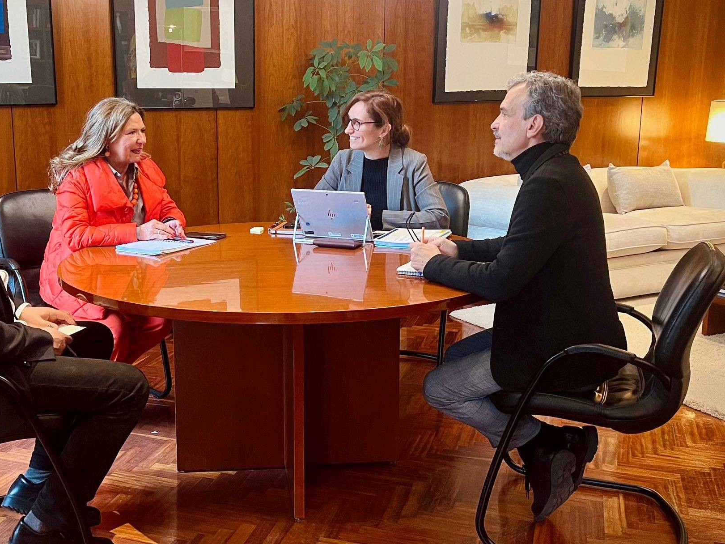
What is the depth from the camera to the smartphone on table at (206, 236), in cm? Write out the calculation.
Edges: (186, 235), (226, 236)
Physical span across the view ≈ 17.3 cm
Span in the image = √((226 − 186)² + (236 − 235)²) = 40 px
Focal length ≈ 810 px
Depth = focal length × physical span ÷ span in the image = 810 × 17.3 ÷ 40 = 350.3 cm
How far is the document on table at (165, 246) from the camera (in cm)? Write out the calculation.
Edges: (115, 246), (213, 243)
Physical span across the view ≈ 38.7 cm
Span in the image = √((213 − 115)² + (246 − 243)²) = 98 px
Depth = focal length × physical span ÷ span in the image = 810 × 38.7 ÷ 98 = 319.9 cm
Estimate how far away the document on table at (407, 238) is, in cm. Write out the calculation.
Edges: (376, 237), (446, 237)
Physical span across the view ≈ 27.9 cm
Span in the image = 446 − 376 = 70 px
Depth = focal length × physical span ÷ span in the image = 810 × 27.9 ÷ 70 = 322.8 cm
